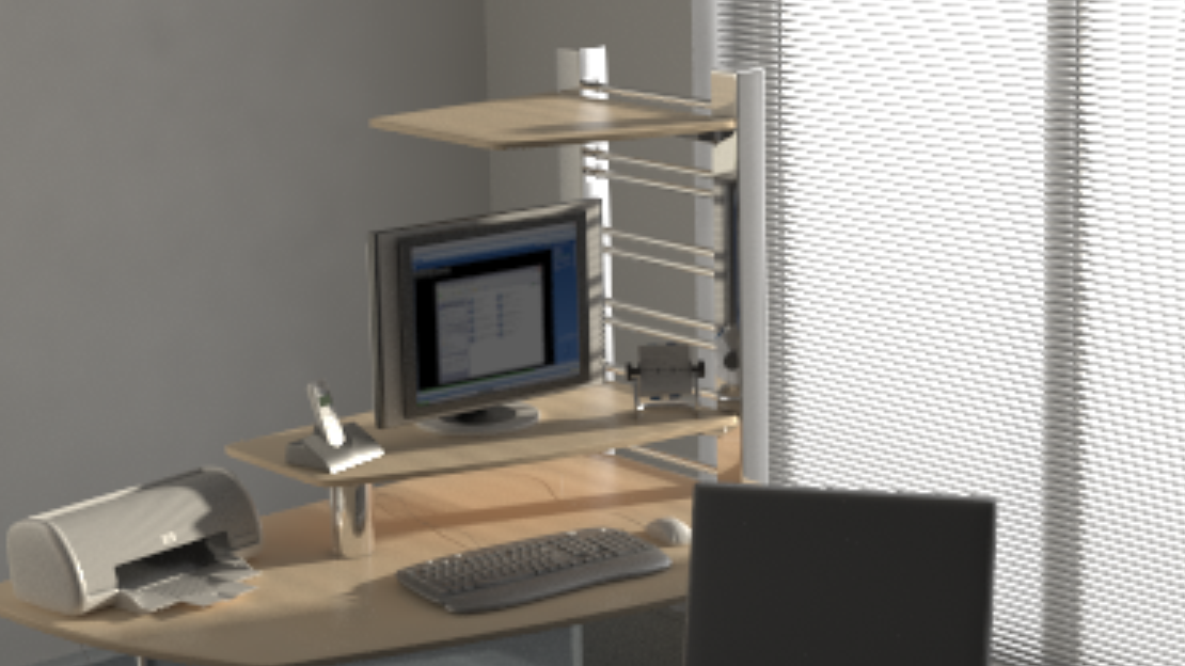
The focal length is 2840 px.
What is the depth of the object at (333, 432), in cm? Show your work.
Edges: (311, 381), (379, 459)
Real span ≈ 19.3 cm
Span in the image = √((379 − 311)² + (459 − 381)²) = 103 px
Depth = focal length × real span / span in the image = 2840 × 19.3 / 103 = 532.2 cm
